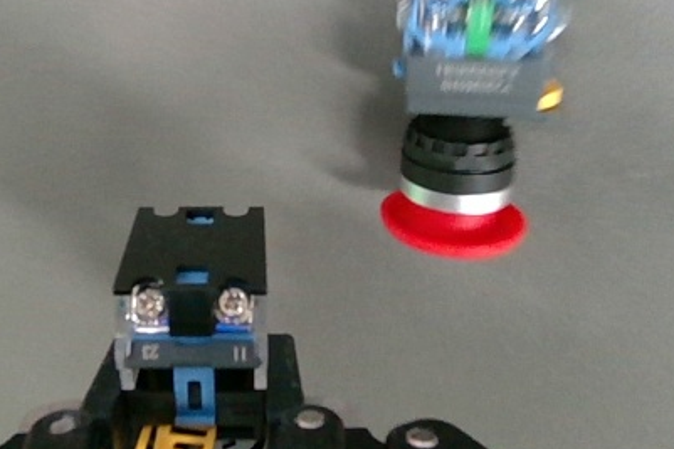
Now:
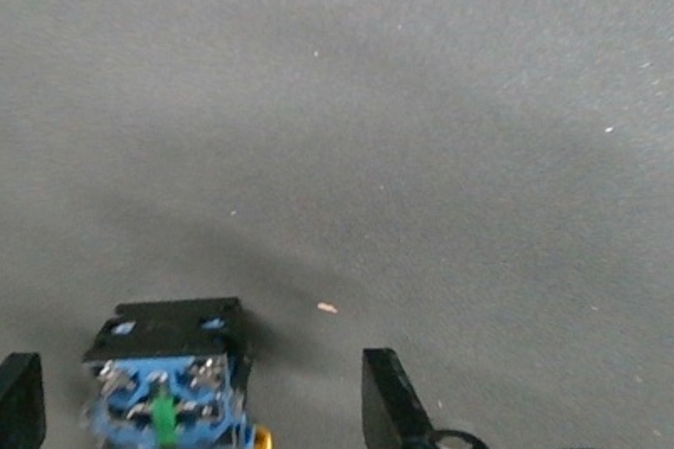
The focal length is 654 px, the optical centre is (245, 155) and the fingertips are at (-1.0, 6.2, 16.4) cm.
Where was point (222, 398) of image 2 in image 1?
[544, 10]
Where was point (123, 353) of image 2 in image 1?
out of view
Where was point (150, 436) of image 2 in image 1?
[461, 42]
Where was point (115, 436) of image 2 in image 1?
[425, 39]
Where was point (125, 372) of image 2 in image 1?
out of view
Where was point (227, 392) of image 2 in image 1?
[550, 6]
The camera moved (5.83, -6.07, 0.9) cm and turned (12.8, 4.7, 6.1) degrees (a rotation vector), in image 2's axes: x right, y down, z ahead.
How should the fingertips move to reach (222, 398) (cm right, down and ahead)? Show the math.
Same point in image 1: (544, 10)
Lens distortion: small
Corrected for the turn = (544, 10) rotated by (-12.8, -4.7, -6.1) degrees = (466, 134)
Disparity in y = 134 - 398 = -264 px
Pixels from centre = 134 - 155 = -21 px
Depth = (focal length × move down - pixels from centre × move ahead) / disparity = (654 × (-6.07) - (-21) × 0.9) / (-264) = (-3969.78 - (-18.9)) / (-264) = -3950.88 / (-264) = 15.0 cm
Right of the camera = (x - centre x) × depth / focal length = (222 - 245) × 15.0 / 654 = -0.5 cm
Down from the camera = (y - centre y) × depth / focal length = (398 - 155) × 15.0 / 654 = 5.6 cm
From the fingertips = (right, down, depth) - fingertips = (-0.5, 5.6, 15.0) - (-1.0, 6.2, 16.4) = (0.5, -0.6, -1.4) cm
Is that point where the fingertips would close? yes
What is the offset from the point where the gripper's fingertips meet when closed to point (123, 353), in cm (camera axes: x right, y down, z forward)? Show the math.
Same point in image 1: out of view, so can't triangulate
Estimated depth ≈ 14.9 cm
Right of the camera = (x - centre x) × depth / focal length = (123 - 245) × 14.9 / 654 = -2.8 cm
Down from the camera = (y - centre y) × depth / focal length = (353 - 155) × 14.9 / 654 = 4.5 cm
From the fingertips = (right, down, depth) - fingertips = (-2.8, 4.5, 14.9) - (-1.0, 6.2, 16.4) = (-1.8, -1.7, -1.5) cm
Is that point where the fingertips would close? no
